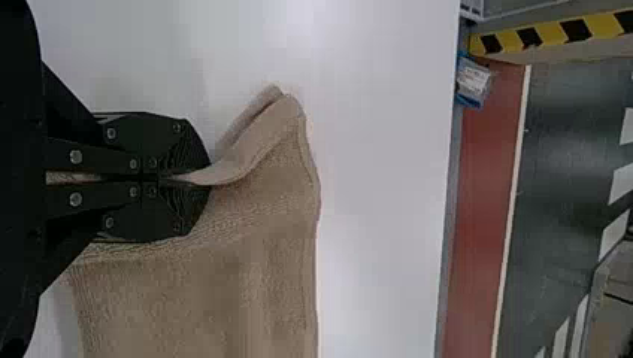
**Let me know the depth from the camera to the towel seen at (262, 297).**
24.7 cm

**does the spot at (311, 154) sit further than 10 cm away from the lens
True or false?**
True

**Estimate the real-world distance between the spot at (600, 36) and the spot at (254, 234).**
190.2 cm

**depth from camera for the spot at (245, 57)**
21.5 cm

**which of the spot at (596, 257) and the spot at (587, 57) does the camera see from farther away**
The spot at (596, 257)

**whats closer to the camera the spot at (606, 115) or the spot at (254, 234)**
The spot at (254, 234)

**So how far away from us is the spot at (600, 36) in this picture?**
143.2 cm

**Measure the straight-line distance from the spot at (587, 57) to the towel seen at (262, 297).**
252.8 cm

